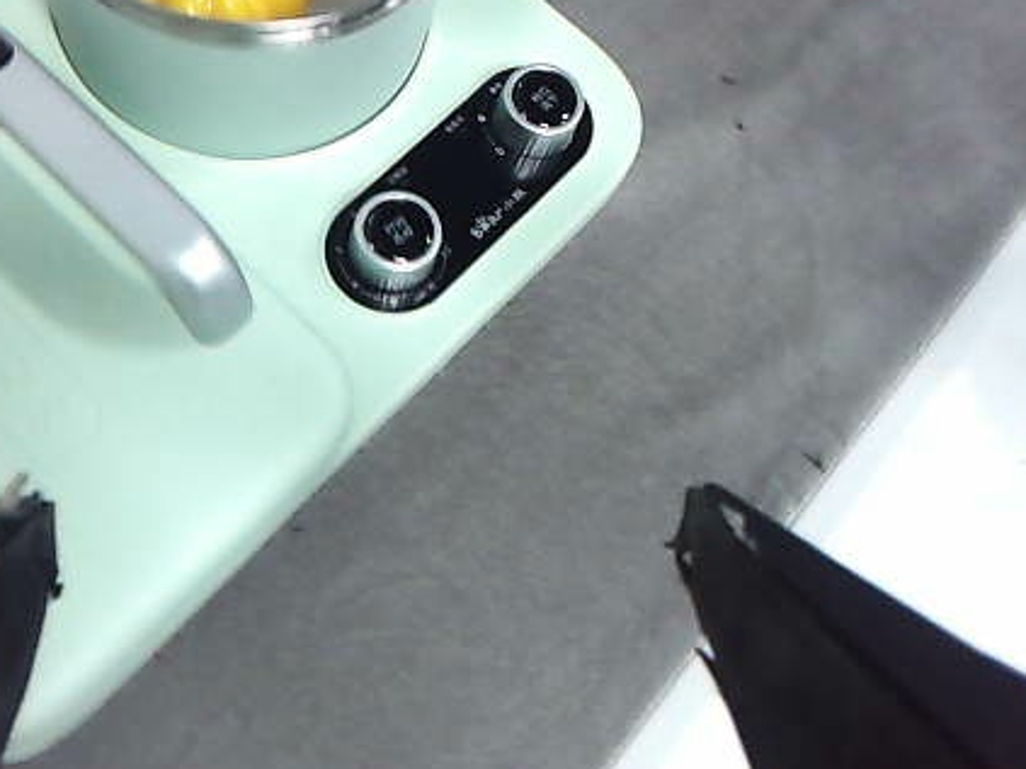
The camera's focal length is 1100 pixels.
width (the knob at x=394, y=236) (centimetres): 3
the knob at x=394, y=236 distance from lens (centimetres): 40
